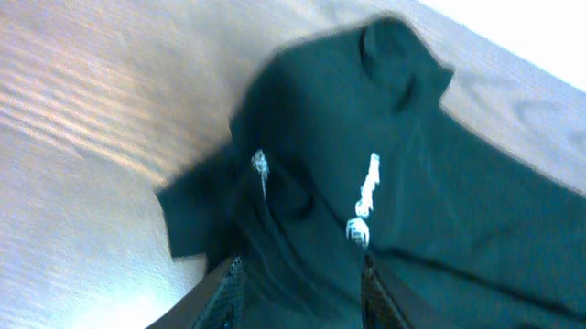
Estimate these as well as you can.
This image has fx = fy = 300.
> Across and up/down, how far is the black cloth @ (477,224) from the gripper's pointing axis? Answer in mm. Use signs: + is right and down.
(199, 128)
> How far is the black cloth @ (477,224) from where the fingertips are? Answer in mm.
304
